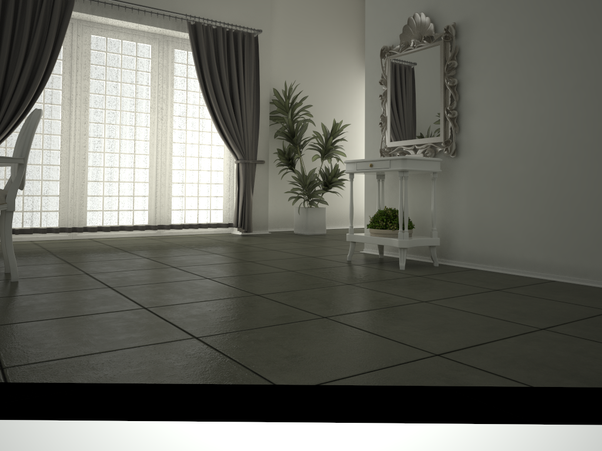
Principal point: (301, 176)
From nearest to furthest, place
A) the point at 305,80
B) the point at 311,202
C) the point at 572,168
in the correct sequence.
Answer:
the point at 572,168, the point at 311,202, the point at 305,80

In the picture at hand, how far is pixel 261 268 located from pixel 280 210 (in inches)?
148

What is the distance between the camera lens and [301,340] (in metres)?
1.87

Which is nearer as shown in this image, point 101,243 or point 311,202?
point 101,243

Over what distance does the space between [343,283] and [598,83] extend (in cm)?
192

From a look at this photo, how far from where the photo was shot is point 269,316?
2.23 m

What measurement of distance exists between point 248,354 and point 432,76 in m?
2.98

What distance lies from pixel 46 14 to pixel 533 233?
4994 millimetres

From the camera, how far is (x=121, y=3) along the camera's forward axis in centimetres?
595

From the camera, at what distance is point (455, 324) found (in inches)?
83.4

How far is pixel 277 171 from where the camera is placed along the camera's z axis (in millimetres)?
7430

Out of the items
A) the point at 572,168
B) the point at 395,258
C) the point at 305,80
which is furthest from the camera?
the point at 305,80

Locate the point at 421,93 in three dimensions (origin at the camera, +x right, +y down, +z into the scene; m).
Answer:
(0.97, -0.67, 4.15)

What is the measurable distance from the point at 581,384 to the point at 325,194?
6473 millimetres

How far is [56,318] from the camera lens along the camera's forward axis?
2163 mm

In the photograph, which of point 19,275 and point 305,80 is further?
point 305,80

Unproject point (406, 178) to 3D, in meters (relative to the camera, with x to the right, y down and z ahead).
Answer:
(0.75, 0.01, 3.70)

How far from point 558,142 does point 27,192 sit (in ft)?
16.0

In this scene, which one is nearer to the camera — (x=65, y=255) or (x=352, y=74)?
(x=65, y=255)

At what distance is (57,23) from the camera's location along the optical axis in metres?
5.33

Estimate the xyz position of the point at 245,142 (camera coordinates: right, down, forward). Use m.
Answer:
(-0.70, -0.42, 6.50)

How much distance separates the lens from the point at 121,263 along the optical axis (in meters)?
3.88

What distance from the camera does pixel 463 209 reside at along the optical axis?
386 centimetres
